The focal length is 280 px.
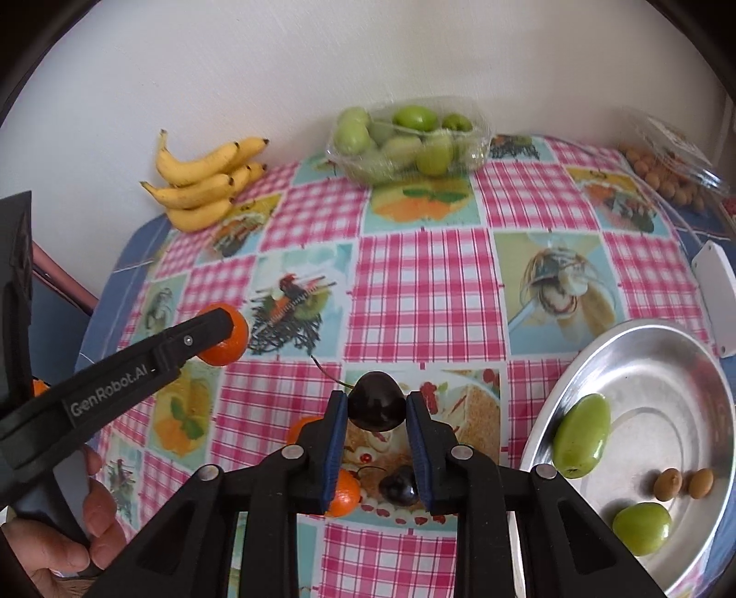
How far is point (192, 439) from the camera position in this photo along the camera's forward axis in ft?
0.736

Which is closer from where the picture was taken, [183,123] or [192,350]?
[192,350]

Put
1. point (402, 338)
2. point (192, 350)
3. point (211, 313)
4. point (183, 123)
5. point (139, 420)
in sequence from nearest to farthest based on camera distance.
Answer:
point (192, 350)
point (211, 313)
point (402, 338)
point (139, 420)
point (183, 123)

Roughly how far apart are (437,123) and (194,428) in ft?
1.443

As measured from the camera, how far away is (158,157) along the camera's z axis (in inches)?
12.19

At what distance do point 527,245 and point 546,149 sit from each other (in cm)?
19.8

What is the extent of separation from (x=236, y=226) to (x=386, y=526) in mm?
397

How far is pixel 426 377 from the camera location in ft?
0.650

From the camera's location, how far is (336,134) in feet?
0.880

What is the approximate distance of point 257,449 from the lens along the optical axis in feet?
0.675

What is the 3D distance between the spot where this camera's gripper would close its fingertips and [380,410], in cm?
0.9

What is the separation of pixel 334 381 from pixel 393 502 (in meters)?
0.102

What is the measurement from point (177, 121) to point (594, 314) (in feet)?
2.098

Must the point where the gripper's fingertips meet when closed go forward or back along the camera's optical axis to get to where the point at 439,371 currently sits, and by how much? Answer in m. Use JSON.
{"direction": "forward", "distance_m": 0.069}

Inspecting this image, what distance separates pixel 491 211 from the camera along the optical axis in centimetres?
24.5

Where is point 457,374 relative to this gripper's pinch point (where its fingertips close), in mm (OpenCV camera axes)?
(59, 0, 64)

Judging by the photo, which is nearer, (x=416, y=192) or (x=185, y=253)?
(x=416, y=192)

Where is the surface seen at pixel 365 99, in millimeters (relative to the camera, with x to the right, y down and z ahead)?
(-12, -315, 306)

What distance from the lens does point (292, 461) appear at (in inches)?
2.95

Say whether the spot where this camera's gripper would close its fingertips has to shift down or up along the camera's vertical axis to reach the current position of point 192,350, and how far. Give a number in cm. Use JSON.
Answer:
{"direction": "up", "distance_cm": 2.3}

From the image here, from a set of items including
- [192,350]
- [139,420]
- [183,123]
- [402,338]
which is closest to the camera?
[192,350]

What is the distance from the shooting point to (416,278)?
0.774 feet

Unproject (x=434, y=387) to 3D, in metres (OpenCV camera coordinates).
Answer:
(0.043, 0.045, 0.194)

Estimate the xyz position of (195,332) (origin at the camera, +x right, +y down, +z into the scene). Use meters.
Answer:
(-0.091, 0.004, 0.125)

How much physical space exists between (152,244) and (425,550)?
66.5 cm

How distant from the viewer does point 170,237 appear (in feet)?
1.389
